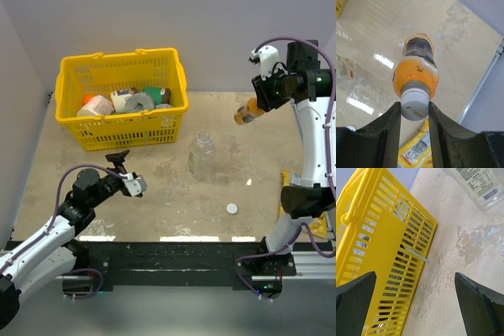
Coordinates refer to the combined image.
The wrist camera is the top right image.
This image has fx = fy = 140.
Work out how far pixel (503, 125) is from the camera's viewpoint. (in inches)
16.3 in

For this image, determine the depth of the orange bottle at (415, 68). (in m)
0.152 m

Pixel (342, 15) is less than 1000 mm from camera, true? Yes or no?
Yes

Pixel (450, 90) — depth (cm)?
52.6 cm

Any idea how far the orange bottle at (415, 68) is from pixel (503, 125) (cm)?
39.3 cm

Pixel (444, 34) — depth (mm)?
503 mm

